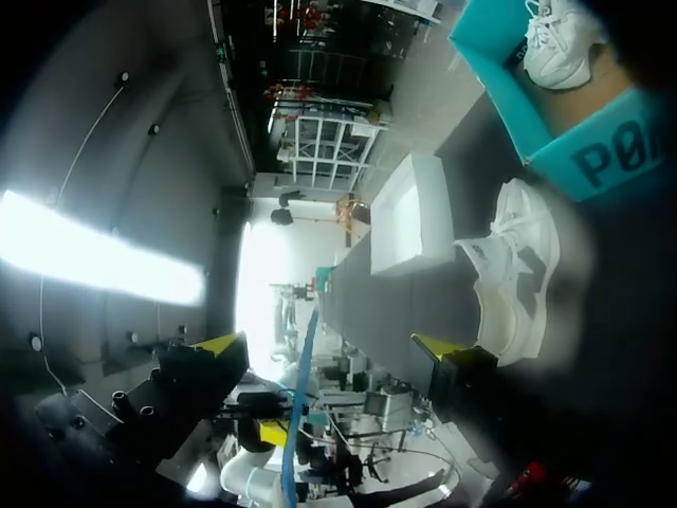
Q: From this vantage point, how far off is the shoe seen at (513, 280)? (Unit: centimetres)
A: about 22 cm
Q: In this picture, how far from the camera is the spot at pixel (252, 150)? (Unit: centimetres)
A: about 454 cm
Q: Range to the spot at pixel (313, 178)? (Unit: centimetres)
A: about 478 cm
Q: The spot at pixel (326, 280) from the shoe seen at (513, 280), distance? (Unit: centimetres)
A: about 283 cm
